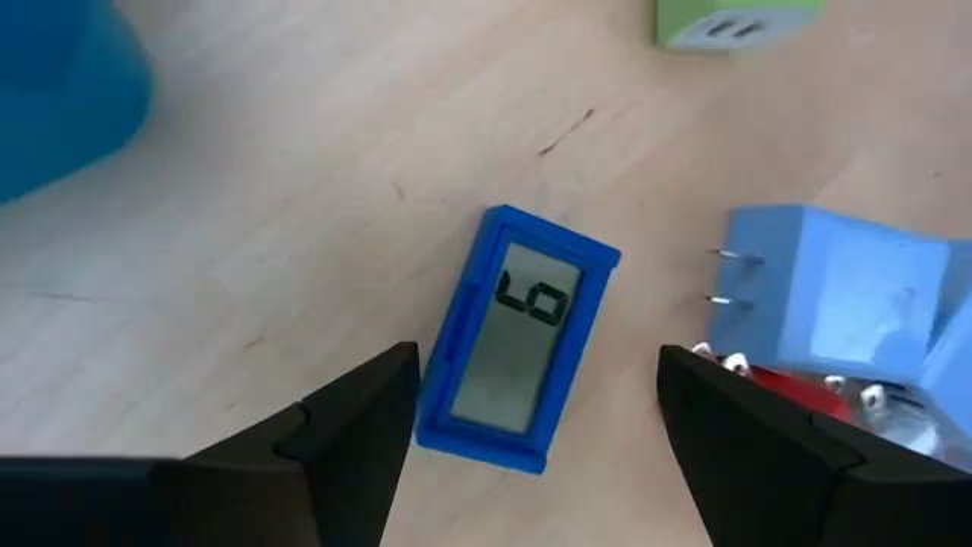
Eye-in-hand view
Operator: Need the grey display's length. In cm, please.
Robot: 6.3cm
Operator: How much jaw opening does the grey display require in cm?
Robot: 3.8cm
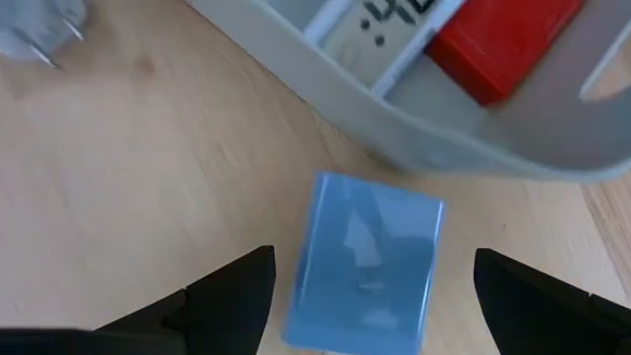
Operator: How much jaw opening does the light blue plug block at (x=364, y=268) require in cm?
Robot: 4.4cm
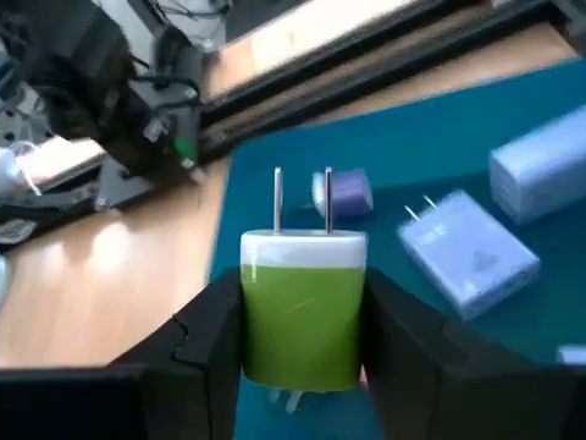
Operator: How much jaw opening does the pale blue plug at (x=471, y=259) require in cm?
Robot: 6.0cm
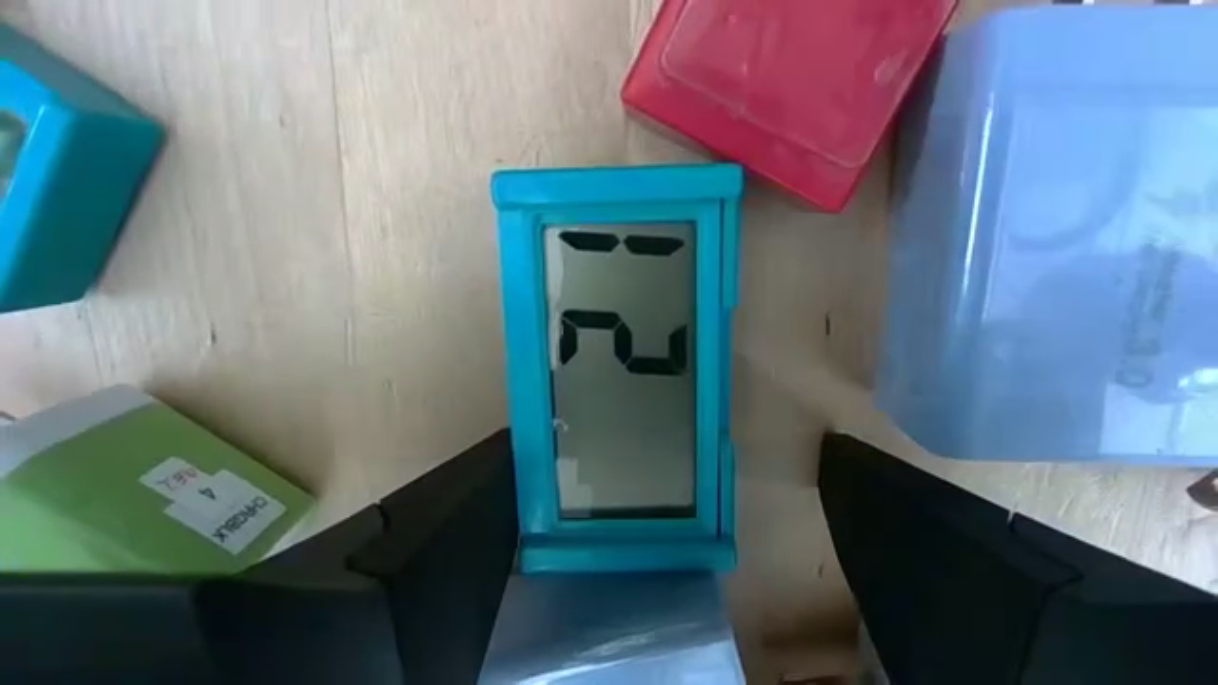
Operator: How much jaw opening does the blue clock require in cm?
Robot: 3.2cm
